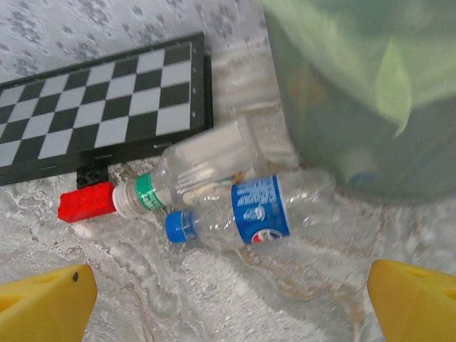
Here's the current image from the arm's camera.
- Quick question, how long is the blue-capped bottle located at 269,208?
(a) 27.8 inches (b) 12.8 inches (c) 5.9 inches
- (c)
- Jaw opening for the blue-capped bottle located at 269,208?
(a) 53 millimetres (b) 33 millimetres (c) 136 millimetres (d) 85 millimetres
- (a)
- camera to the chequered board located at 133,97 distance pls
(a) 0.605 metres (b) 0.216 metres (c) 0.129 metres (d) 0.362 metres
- (d)
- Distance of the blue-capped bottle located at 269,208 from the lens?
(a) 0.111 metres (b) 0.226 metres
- (b)
